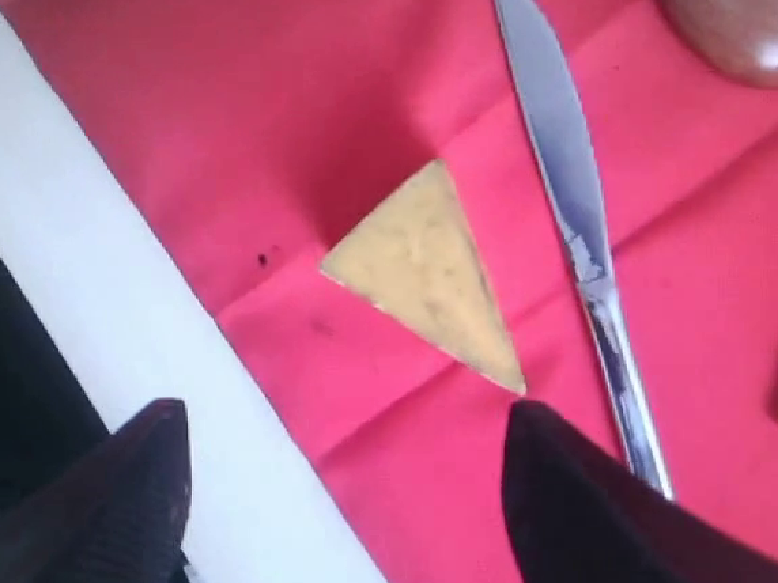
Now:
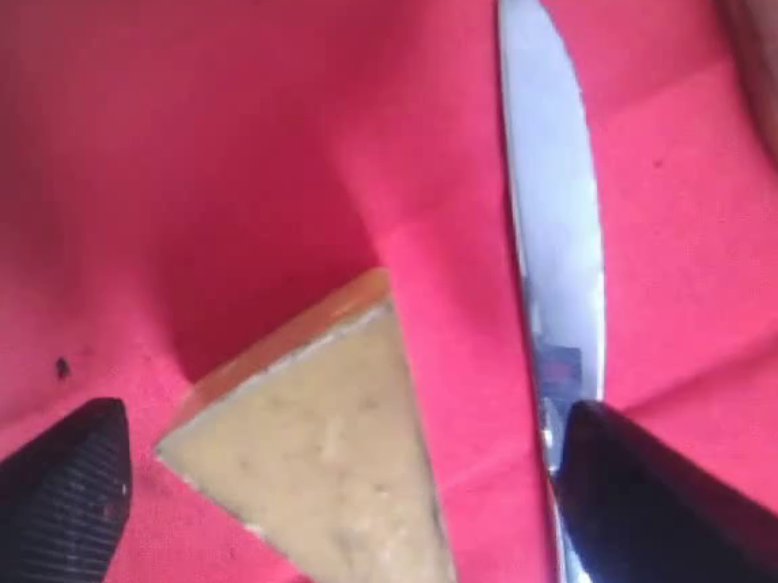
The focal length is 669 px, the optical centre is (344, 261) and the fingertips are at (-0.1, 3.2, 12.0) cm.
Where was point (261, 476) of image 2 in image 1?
[378, 274]
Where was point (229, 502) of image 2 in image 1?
[363, 291]
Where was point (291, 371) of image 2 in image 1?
[386, 209]
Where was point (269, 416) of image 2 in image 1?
[377, 238]
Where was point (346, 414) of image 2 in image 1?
[421, 231]
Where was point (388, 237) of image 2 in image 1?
[447, 146]
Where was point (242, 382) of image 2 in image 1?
[360, 221]
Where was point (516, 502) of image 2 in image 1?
[558, 310]
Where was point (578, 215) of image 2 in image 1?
[567, 110]
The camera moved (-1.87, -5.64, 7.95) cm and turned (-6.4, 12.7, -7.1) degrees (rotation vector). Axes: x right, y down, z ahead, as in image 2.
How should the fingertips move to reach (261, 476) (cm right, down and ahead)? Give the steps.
Same point in image 1: (378, 274)
Lens distortion: small
With the camera's turn undone = (378, 274) rotated by (6.4, -12.7, 7.1) degrees = (231, 193)
Parallax in y = 193 - 476 = -283 px
Pixels from centre = 193 - 261 = -68 px
Depth = (focal length * move down - pixels from centre * move ahead) / parallax = (669 * (-5.64) - (-68) * 7.95) / (-283) = (-3773.16 - (-540.6)) / (-283) = -3232.56 / (-283) = 11.4 cm
Right of the camera = (x - centre x) * depth / focal length = (261 - 344) * 11.4 / 669 = -1.4 cm
Down from the camera = (y - centre y) * depth / focal length = (476 - 261) * 11.4 / 669 = 3.7 cm
Offset = (right, down, depth) - fingertips = (-1.4, 3.7, 11.4) - (-0.1, 3.2, 12.0) = (-1.3, 0.5, -0.6) cm
Is that point where the fingertips would close? yes
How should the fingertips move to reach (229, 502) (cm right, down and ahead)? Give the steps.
Same point in image 1: (363, 291)
Lens distortion: small
With the camera's turn undone = (363, 291) rotated by (6.4, -12.7, 7.1) degrees = (214, 209)
Parallax in y = 209 - 502 = -293 px
Pixels from centre = 209 - 261 = -52 px
Depth = (focal length * move down - pixels from centre * move ahead) / parallax = (669 * (-5.64) - (-52) * 7.95) / (-293) = (-3773.16 - (-413.4)) / (-293) = -3359.76 / (-293) = 11.5 cm
Right of the camera = (x - centre x) * depth / focal length = (229 - 344) * 11.5 / 669 = -2.0 cm
Down from the camera = (y - centre y) * depth / focal length = (502 - 261) * 11.5 / 669 = 4.1 cm
Offset = (right, down, depth) - fingertips = (-2.0, 4.1, 11.5) - (-0.1, 3.2, 12.0) = (-1.9, 0.9, -0.5) cm
Is that point where the fingertips would close? yes
